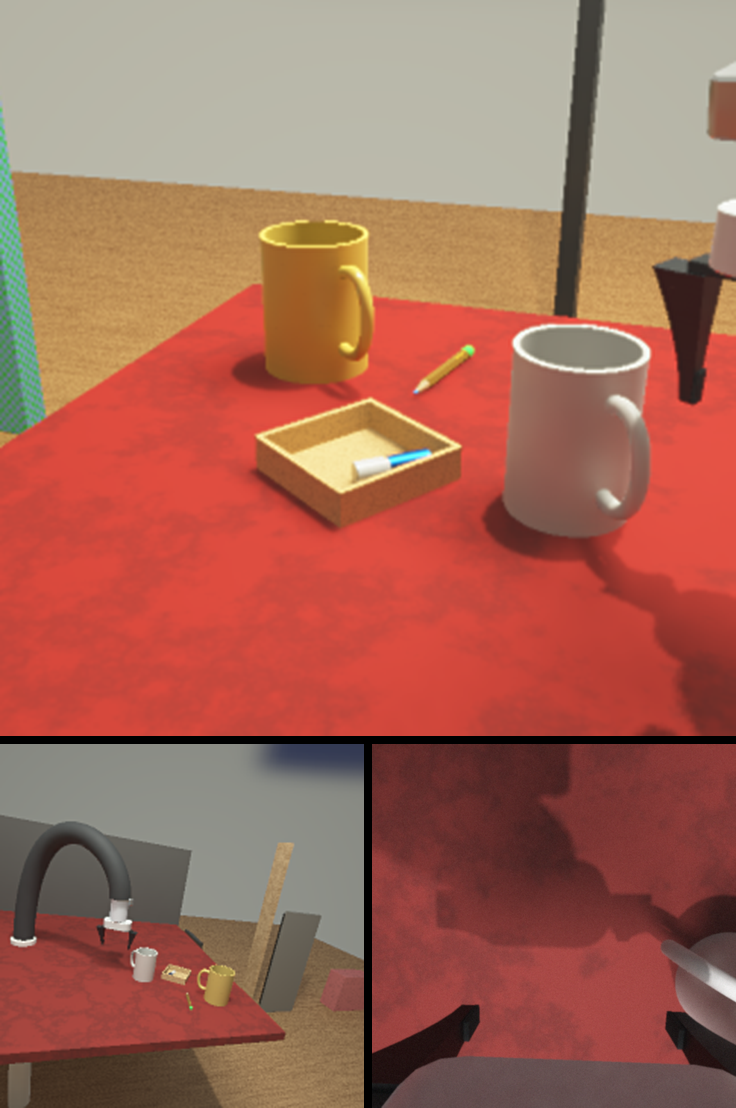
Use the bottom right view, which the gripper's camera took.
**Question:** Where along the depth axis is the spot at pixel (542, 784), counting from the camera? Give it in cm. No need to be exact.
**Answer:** 22 cm

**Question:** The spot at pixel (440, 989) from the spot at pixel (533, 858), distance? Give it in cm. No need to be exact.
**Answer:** 12 cm

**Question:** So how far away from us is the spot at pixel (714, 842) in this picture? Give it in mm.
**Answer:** 225 mm

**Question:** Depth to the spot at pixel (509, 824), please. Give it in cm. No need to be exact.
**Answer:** 23 cm

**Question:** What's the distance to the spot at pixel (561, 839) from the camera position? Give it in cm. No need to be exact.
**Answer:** 23 cm

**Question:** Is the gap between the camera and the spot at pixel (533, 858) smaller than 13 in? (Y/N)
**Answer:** Y

